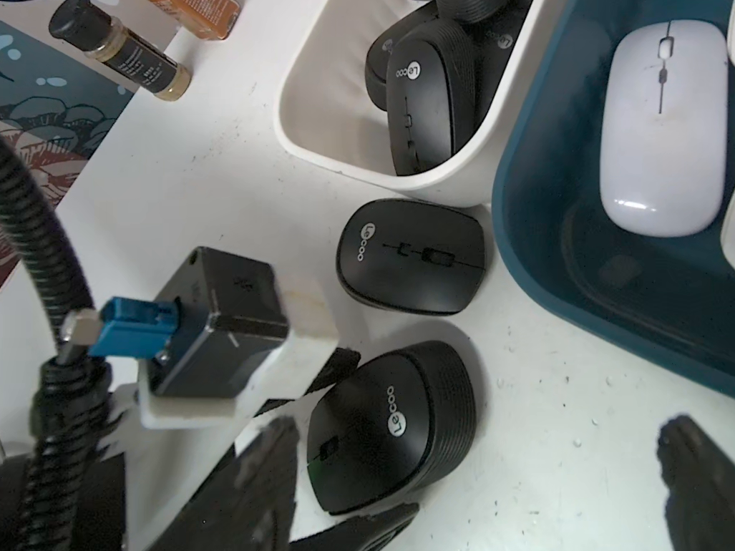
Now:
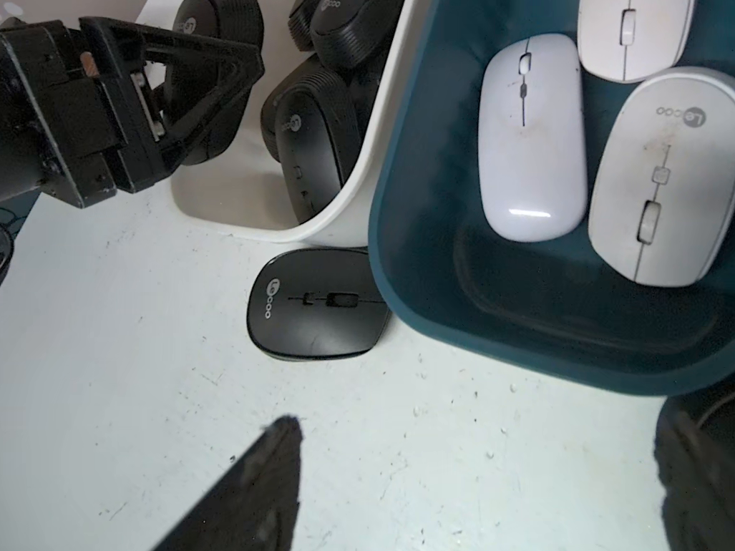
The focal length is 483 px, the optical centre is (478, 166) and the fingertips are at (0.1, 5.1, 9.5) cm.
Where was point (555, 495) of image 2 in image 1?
[646, 499]
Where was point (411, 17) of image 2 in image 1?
out of view
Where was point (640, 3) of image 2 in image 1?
out of view
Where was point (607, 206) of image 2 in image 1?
out of view
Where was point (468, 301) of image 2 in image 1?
[572, 282]
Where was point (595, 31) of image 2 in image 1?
out of view
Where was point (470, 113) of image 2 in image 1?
[595, 90]
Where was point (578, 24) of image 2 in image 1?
[731, 15]
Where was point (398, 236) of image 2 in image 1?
[513, 204]
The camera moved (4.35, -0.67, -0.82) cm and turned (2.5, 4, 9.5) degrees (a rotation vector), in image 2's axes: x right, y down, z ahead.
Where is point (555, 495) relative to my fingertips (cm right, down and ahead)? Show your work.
Match in image 1: (646, 499)
Lens distortion: small
Without the rotation = (646, 499) rotated by (-2.5, -4, -9.5) degrees = (668, 492)
Disparity in x = 668 - 555 = 113 px
Pixels from centre = 668 - 478 = 190 px
Depth = (focal length * move right - pixels from centre * move ahead) / disparity = (483 * 4.35 - 190 * (-0.82)) / 113 = (2101.05 - (-155.8)) / 113 = 2256.85 / 113 = 20.0 cm
Right of the camera: about 3.2 cm
Down from the camera: about 12.7 cm
From the fingertips = (right, down, depth) - fingertips = (3.2, 12.7, 20.0) - (0.1, 5.1, 9.5) = (3.1, 7.6, 10.5) cm
Between the fingers? no
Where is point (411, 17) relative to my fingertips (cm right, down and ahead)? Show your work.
Match in image 1: out of view, so can't triangulate
Depth: about 26.0 cm
Right of the camera: about -3.7 cm
Down from the camera: about -7.5 cm
From the fingertips = (right, down, depth) - fingertips = (-3.7, -7.5, 26.0) - (0.1, 5.1, 9.5) = (-3.8, -12.6, 16.5) cm
Between the fingers? no
